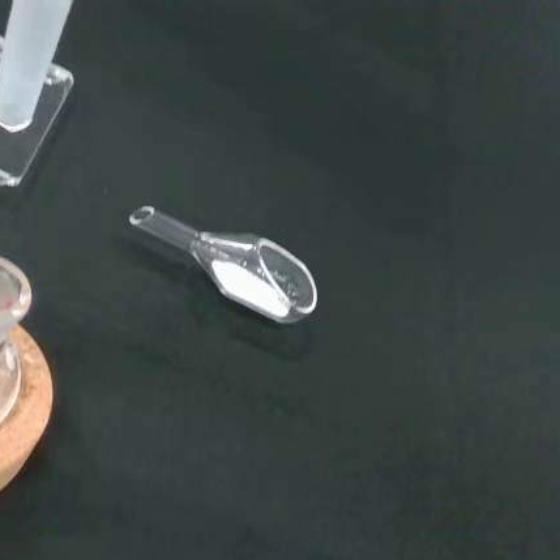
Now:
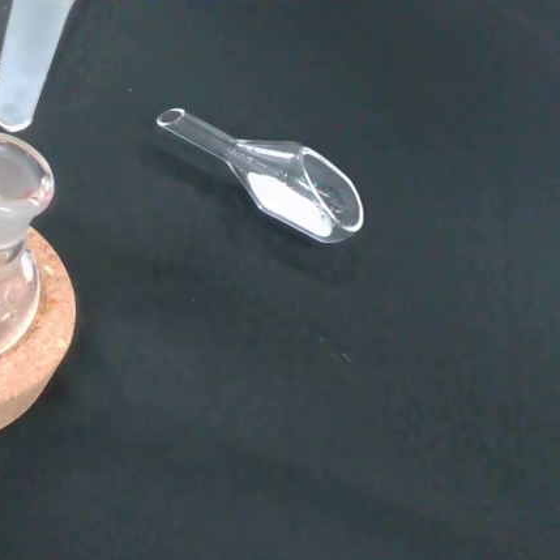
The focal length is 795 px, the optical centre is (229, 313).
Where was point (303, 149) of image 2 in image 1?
[260, 240]
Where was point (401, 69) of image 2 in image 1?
[354, 159]
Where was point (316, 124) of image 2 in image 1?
[275, 213]
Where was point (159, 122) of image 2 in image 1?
[132, 219]
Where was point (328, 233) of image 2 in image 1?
[285, 313]
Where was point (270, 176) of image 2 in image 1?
[232, 264]
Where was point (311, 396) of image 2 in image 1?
[268, 462]
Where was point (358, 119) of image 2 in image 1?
[314, 206]
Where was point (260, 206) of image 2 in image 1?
[223, 291]
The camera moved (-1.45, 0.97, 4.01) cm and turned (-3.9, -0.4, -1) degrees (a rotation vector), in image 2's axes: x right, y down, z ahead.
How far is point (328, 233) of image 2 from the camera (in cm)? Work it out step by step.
Same point in image 1: (285, 313)
Lens distortion: small
With the camera's turn undone = (285, 313) rotated by (3.9, 0.4, 1) degrees = (291, 260)
Parallax in x = 291 - 328 = -37 px
Pixels from centre = 291 - 229 = 62 px
Depth = (focal length * move right - pixels from centre * move ahead) / parallax = (795 * (-1.45) - 62 * 4.01) / (-37) = (-1152.75 - 248.62) / (-37) = -1401.37 / (-37) = 37.9 cm
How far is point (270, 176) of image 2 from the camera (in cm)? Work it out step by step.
Same point in image 1: (232, 264)
Lens distortion: small
With the camera's turn undone = (232, 264) rotated by (3.9, 0.4, 1) degrees = (239, 209)
Parallax in y = 209 - 176 = 33 px
Pixels from centre = 209 - 313 = -104 px
Depth = (focal length * move down - pixels from centre * move ahead) / parallax = (795 * 0.97 - (-104) * 4.01) / 33 = (771.15 - (-417.04)) / 33 = 1188.19 / 33 = 36.0 cm
